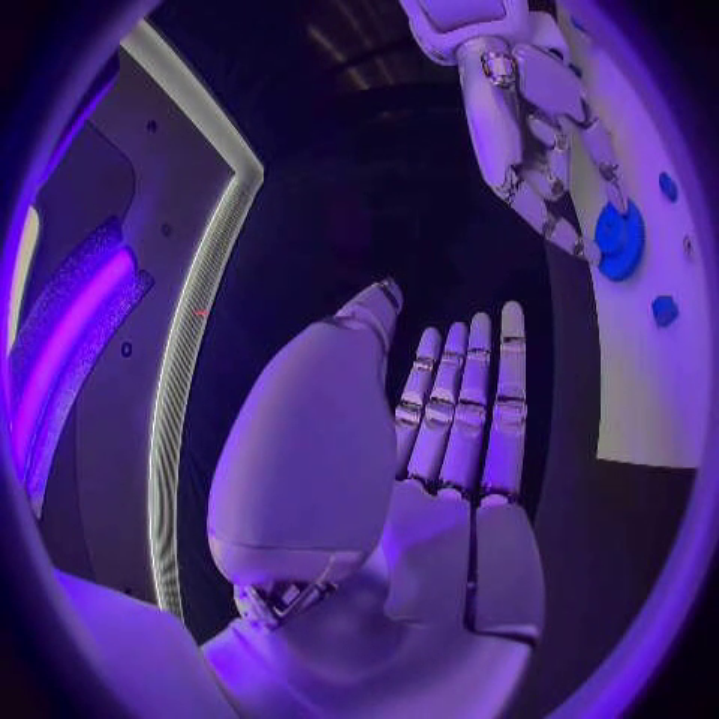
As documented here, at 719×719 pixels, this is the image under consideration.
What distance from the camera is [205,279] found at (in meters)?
1.171

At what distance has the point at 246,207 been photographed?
1345 mm

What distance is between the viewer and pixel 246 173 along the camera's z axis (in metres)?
1.312
